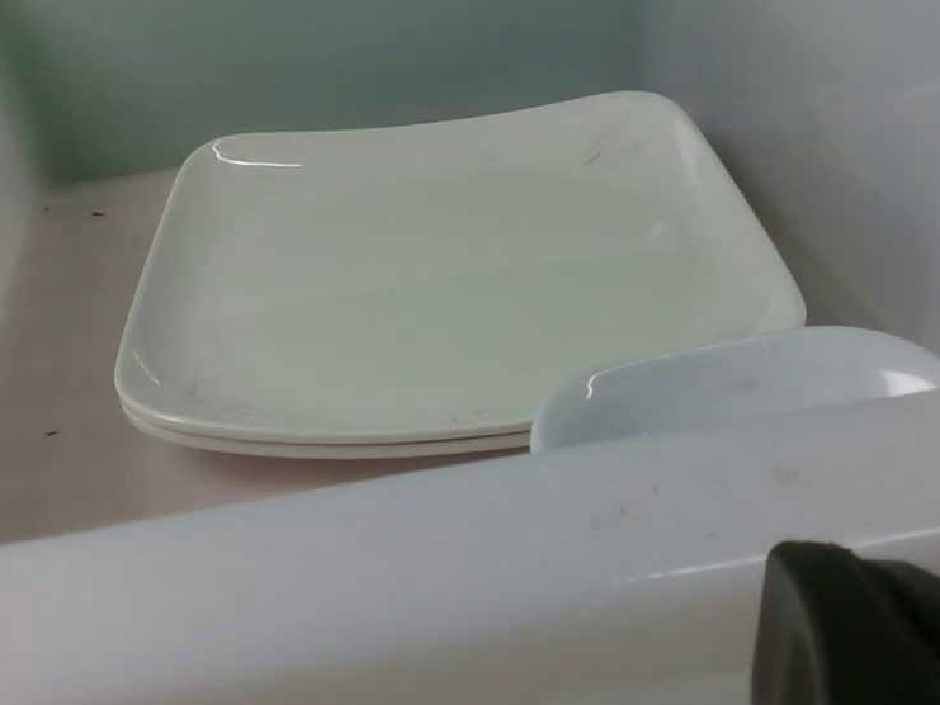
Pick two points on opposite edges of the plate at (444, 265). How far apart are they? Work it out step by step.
Real size ≈ 24.6 cm
Edges: (128, 318), (773, 247)
Size in pixels = √((773 − 128)² + (318 − 247)²) = 649 px
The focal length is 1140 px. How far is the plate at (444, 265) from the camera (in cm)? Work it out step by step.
Depth = focal length × real size ÷ size in pixels = 1140 × 24.6 ÷ 649 = 43.2 cm
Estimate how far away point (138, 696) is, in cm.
14.2
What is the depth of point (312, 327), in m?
0.439
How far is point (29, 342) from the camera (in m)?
0.468
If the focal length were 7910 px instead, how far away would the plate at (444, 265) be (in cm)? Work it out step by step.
Depth = focal length × real size ÷ size in pixels = 7910 × 24.6 ÷ 649 = 299.8 cm
